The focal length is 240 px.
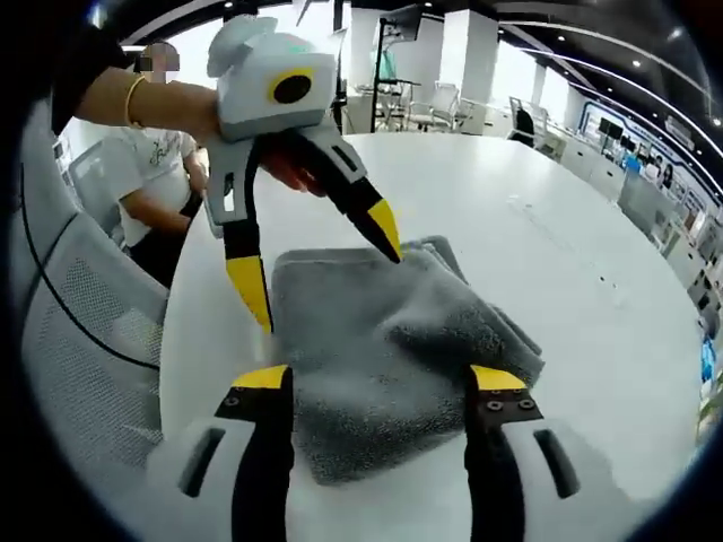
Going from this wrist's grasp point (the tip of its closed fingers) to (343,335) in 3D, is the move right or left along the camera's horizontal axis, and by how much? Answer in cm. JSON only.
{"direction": "left", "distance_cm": 3.4}

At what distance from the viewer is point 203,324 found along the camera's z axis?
0.627 feet

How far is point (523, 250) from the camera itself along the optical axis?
0.287 meters

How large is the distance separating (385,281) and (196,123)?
21.8 centimetres

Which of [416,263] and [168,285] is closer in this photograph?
[416,263]

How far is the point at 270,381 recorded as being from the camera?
0.091 metres

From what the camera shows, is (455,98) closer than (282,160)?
No

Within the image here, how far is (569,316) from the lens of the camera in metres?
0.206

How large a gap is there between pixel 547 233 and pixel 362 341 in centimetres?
35.5

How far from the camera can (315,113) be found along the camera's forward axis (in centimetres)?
14.1

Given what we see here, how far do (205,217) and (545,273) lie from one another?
1.719ft

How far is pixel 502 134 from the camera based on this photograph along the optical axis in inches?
105.36

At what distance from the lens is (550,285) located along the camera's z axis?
0.793 feet

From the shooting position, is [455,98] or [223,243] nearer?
[223,243]

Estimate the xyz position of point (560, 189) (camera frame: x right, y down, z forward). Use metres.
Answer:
(0.521, -0.210, 0.484)

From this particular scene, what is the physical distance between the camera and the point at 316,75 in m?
0.108

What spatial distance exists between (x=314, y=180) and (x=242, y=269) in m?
0.105

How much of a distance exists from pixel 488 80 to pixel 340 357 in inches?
198.58

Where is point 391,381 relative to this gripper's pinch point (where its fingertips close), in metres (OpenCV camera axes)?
(0.002, 0.026, 0.025)

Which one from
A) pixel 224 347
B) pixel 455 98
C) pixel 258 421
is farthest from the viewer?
pixel 455 98

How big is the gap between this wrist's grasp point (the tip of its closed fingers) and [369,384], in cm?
3.9

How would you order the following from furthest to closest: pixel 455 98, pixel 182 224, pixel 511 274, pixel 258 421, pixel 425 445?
pixel 455 98, pixel 182 224, pixel 511 274, pixel 425 445, pixel 258 421

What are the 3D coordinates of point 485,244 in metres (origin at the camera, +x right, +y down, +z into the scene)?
(0.147, -0.027, 0.286)

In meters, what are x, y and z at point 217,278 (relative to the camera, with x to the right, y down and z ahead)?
(-0.179, 0.015, 0.234)

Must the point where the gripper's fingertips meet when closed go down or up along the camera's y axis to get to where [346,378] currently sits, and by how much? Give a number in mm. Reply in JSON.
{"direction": "down", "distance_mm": 25}

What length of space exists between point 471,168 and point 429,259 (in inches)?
14.92

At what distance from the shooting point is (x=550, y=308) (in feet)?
0.704
